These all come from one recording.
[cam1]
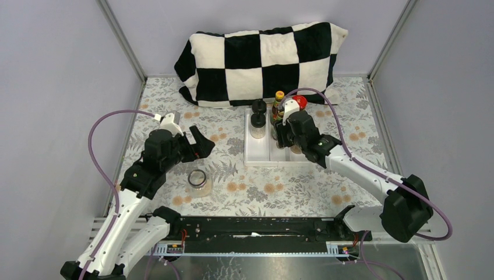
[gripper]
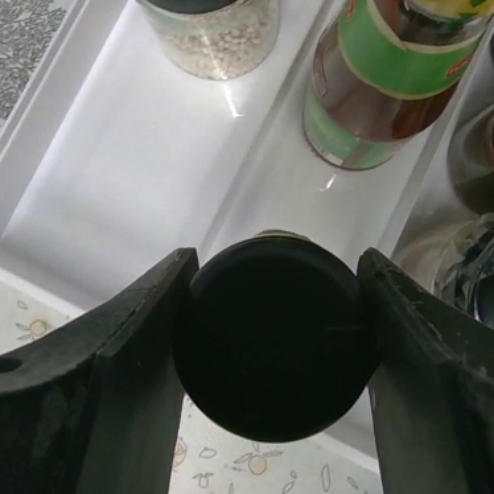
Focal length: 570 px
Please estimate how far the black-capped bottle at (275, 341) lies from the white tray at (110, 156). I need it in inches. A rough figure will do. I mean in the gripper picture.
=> 8 inches.
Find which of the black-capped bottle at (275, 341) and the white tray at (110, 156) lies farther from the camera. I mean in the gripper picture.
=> The white tray.
